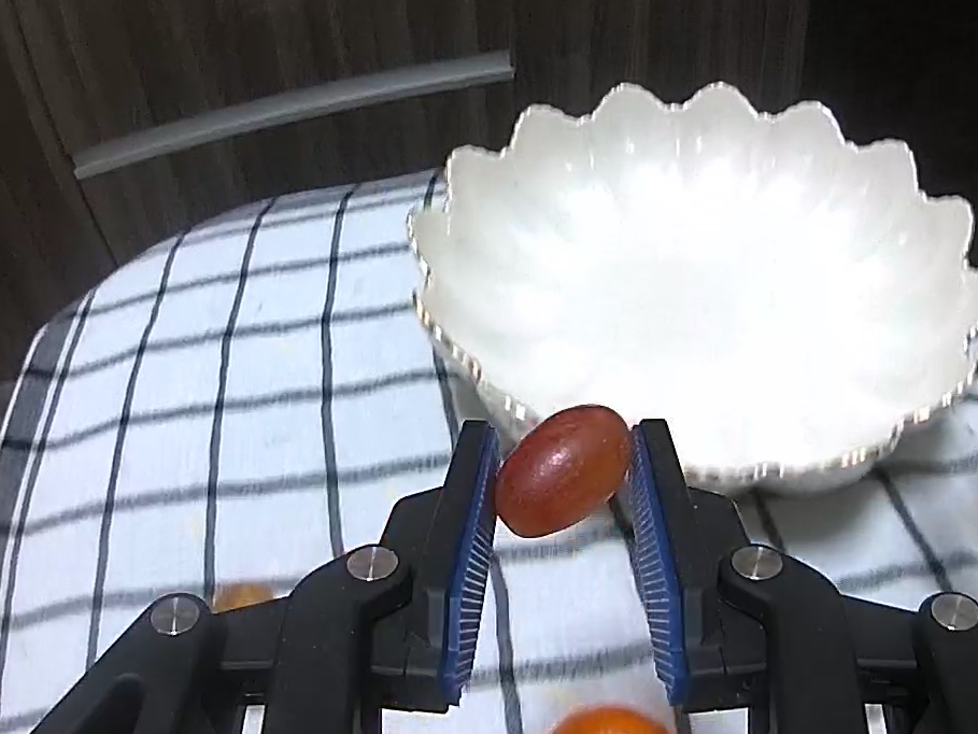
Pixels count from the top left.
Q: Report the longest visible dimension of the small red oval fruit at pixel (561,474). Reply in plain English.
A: I make the small red oval fruit at pixel (561,474) about 0.029 meters.
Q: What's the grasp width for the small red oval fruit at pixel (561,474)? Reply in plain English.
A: It's about 0.019 meters across.
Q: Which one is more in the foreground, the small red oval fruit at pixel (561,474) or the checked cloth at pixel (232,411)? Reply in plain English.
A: The small red oval fruit is the nearer one.
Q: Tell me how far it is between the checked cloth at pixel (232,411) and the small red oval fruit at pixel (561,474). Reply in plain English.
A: They're about 0.262 meters apart.
